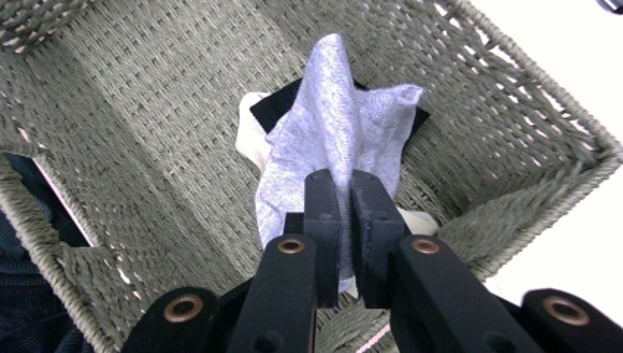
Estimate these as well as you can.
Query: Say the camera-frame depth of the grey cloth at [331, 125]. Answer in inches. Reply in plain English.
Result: The camera is 4.6 in from the grey cloth at [331, 125].
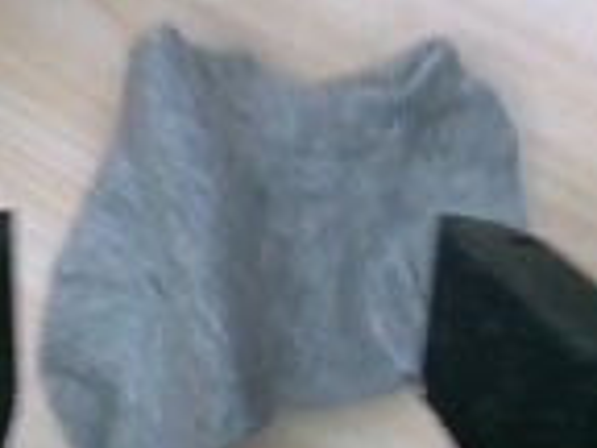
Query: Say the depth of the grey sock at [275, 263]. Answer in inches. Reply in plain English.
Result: The camera is 7.9 in from the grey sock at [275, 263].
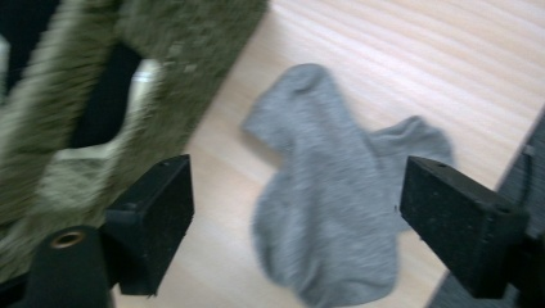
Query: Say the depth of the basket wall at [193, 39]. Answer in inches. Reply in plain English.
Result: The camera is 5.7 in from the basket wall at [193, 39].
